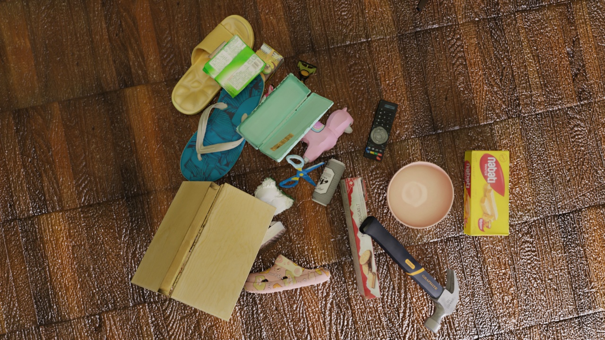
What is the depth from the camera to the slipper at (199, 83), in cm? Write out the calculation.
Edges: (245, 18), (176, 109)
Real span across the line of sight ≈ 25.8 cm
Span in pixels = √((245 − 176)² + (109 − 18)²) = 114 px
Focal length ≈ 430 px
Depth = focal length × real span ÷ span in pixels = 430 × 25.8 ÷ 114 = 97.3 cm
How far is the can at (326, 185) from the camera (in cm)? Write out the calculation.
Edges: (338, 160), (318, 203)
Real span across the line of sight ≈ 11.0 cm
Span in pixels = √((338 − 318)² + (203 − 160)²) = 47 px
Depth = focal length × real span ÷ span in pixels = 430 × 11.0 ÷ 47 = 100.6 cm
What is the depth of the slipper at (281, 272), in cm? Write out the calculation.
Edges: (243, 287), (329, 271)
Real span across the line of sight ≈ 19.6 cm
Span in pixels = √((329 − 243)² + (287 − 271)²) = 87 px
Depth = focal length × real span ÷ span in pixels = 430 × 19.6 ÷ 87 = 96.9 cm
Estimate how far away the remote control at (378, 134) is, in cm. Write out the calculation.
Edges: (389, 101), (372, 159)
Real span across the line of sight ≈ 14.2 cm
Span in pixels = √((389 − 372)² + (159 − 101)²) = 60 px
Depth = focal length × real span ÷ span in pixels = 430 × 14.2 ÷ 60 = 101.8 cm
